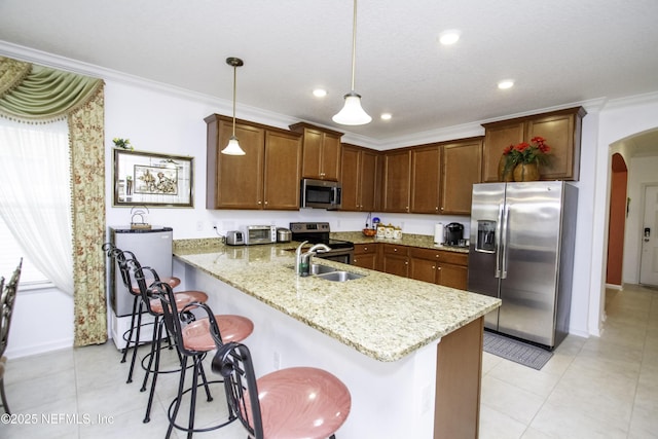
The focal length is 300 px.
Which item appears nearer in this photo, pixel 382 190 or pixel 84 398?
pixel 84 398

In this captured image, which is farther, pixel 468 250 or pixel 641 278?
pixel 641 278

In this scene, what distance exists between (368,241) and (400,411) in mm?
3452

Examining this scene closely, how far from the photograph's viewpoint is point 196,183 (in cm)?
352

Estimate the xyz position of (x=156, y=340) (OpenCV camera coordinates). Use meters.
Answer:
(-1.31, 0.92, 2.30)

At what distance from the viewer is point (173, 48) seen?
8.01ft

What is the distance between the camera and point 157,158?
322 centimetres

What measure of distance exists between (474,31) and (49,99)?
3.43 metres

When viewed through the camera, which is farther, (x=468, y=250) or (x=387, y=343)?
(x=468, y=250)

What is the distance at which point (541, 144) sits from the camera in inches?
129

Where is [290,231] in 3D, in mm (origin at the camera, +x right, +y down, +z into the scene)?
(-525, 168, 4121)

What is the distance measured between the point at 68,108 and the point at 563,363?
198 inches

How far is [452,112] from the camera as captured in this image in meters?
3.78

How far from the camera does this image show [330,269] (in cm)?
247

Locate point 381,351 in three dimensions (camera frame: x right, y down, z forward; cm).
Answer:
(18, 44, 102)

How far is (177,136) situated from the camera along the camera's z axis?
3355mm

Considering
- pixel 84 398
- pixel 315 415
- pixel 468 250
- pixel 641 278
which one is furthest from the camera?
pixel 641 278

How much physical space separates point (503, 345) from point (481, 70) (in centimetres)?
272

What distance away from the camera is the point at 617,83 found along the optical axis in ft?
9.30

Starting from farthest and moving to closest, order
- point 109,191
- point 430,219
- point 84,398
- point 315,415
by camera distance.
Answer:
point 430,219 > point 109,191 > point 84,398 > point 315,415

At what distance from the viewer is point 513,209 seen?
3.25m

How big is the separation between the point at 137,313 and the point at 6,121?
1914 millimetres

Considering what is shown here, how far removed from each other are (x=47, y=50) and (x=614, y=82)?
5017 millimetres
